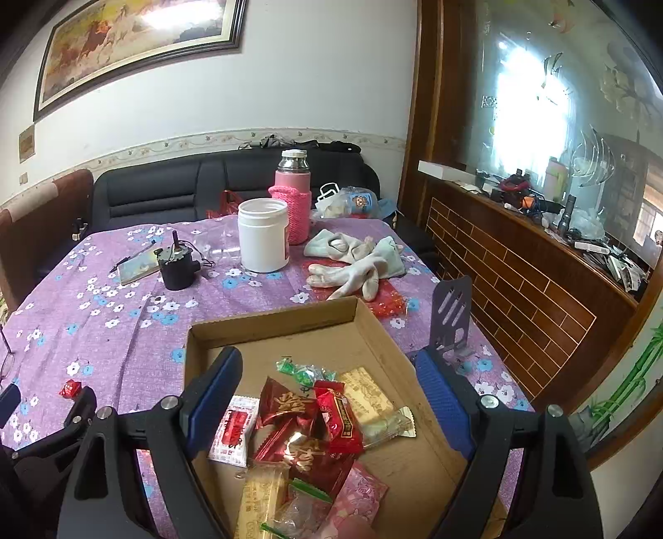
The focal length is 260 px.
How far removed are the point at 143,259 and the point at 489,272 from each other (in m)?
1.051

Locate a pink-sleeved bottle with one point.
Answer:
(293, 203)

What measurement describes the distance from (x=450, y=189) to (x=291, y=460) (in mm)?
1186

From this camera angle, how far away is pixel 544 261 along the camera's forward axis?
0.578 meters

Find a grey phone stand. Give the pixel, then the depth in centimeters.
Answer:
(450, 315), 21.8 centimeters

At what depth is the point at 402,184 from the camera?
1509 mm

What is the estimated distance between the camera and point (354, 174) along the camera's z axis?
1429 millimetres

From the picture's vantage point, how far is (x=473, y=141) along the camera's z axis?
41.11 inches

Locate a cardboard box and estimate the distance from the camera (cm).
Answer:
(274, 321), 28.5 cm

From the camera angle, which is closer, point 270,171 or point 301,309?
point 301,309

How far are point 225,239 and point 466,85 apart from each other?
1.418 metres

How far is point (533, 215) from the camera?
656 millimetres

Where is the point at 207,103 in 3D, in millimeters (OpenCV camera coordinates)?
(-764, -1099, 1182)

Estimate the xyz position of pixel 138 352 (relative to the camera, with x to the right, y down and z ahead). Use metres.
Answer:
(-0.238, 0.091, 0.241)

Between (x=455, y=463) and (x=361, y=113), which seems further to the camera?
(x=361, y=113)

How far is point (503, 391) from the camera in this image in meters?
0.221

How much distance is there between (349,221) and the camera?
0.636 m

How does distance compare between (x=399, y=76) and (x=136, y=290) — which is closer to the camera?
(x=136, y=290)

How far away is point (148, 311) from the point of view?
303mm

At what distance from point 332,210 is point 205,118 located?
1.044 meters
